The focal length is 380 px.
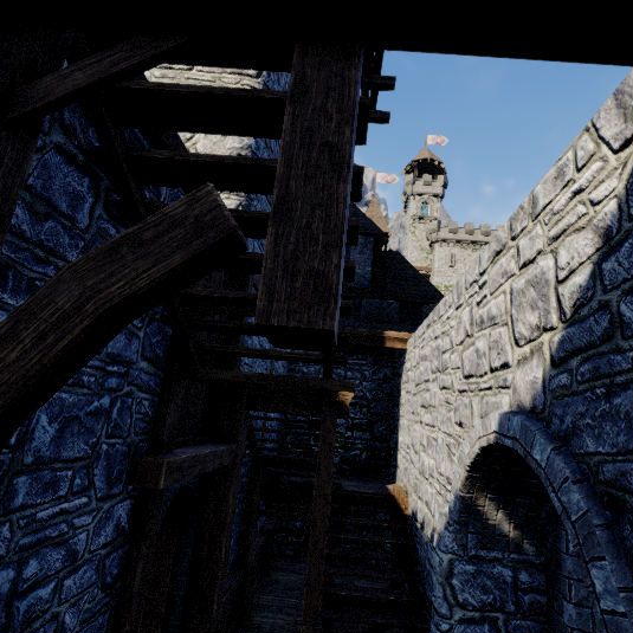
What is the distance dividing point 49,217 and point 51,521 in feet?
6.46

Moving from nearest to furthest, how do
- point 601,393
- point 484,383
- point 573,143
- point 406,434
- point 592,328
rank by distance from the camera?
point 601,393
point 592,328
point 573,143
point 484,383
point 406,434

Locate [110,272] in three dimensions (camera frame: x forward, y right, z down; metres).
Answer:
(1.31, -0.68, -0.14)

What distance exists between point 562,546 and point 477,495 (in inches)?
38.0

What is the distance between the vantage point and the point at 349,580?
897 centimetres

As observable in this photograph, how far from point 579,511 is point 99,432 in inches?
134

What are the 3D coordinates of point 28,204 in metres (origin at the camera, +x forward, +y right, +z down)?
(2.26, -1.61, -0.63)

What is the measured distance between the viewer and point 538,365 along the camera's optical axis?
9.95 feet

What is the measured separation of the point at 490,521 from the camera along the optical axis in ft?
14.7

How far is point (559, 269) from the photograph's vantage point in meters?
2.87

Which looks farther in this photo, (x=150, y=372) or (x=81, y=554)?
(x=150, y=372)

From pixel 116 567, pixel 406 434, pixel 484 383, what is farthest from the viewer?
pixel 406 434

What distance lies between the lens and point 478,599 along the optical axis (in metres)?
4.31

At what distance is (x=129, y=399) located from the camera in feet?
11.2

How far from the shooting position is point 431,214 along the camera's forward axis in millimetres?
62062

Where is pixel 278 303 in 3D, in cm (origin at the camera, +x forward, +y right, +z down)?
(115, -11, -4)

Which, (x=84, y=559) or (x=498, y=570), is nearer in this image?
(x=84, y=559)

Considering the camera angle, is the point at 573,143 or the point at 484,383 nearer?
the point at 573,143

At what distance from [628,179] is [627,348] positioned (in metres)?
1.02

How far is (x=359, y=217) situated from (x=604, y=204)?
16.0m

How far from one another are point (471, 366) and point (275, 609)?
642 cm

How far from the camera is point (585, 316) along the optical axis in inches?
97.6

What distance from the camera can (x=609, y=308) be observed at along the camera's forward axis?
7.34ft
